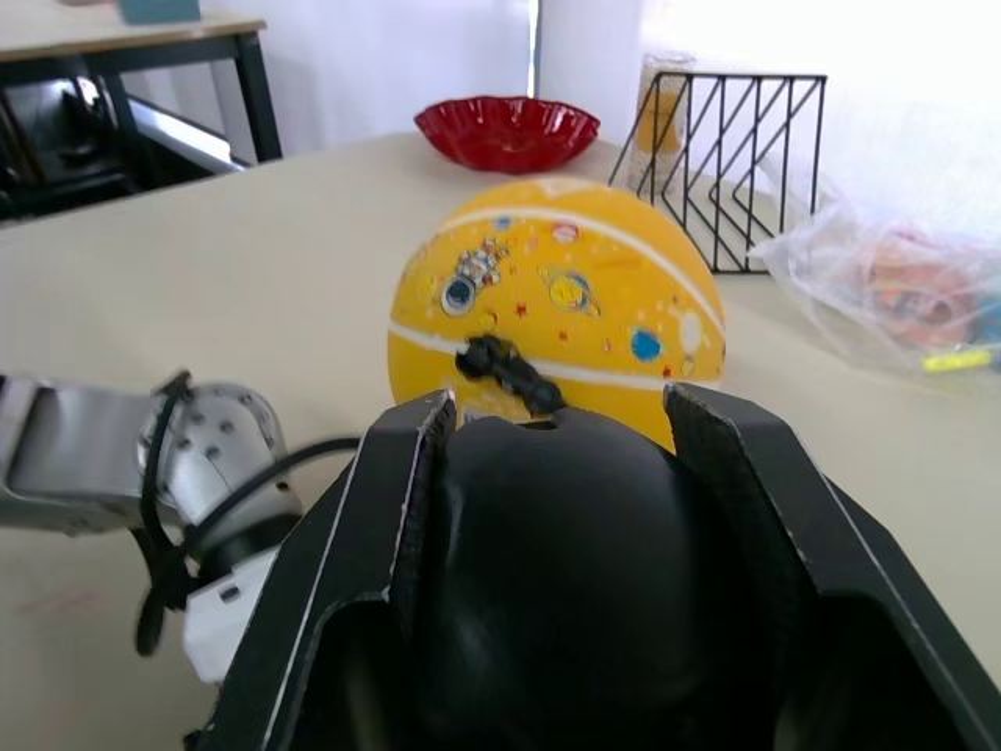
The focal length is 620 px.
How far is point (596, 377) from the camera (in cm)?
26.3
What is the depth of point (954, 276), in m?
0.492
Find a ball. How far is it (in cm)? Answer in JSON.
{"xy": [556, 312], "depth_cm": 26.3}
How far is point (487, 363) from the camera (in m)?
0.254
